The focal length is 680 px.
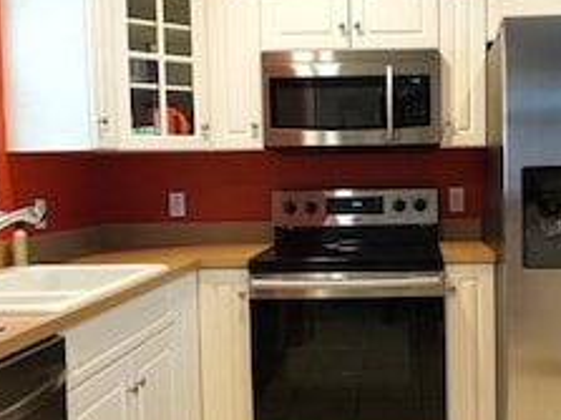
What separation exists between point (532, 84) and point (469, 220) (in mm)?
1008

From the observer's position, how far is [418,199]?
9.96ft

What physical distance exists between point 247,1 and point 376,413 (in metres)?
1.80

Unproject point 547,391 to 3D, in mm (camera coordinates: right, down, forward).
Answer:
(963, 652, 2290)

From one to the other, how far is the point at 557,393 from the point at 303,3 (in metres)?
1.88

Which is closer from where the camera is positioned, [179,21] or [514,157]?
[514,157]

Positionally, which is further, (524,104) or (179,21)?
(179,21)

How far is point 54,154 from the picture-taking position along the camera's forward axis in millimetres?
3059

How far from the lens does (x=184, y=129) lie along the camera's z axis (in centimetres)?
300

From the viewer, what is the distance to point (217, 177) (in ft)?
11.1

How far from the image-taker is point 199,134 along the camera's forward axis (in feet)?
9.96

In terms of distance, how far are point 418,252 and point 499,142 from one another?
57 cm

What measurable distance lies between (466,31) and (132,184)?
1735 mm

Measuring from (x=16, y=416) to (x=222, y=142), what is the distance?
5.67 ft

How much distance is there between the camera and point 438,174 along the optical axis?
10.3 ft

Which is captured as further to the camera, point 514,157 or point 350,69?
point 350,69

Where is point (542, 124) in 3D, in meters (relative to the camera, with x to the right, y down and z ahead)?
(0.92, -0.30, 2.24)

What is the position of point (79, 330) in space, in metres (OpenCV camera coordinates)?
(-0.49, 0.31, 1.84)

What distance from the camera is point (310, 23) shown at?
2920 millimetres

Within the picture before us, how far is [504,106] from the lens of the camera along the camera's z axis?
89.3 inches

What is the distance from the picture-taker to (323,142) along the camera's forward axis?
2825 millimetres
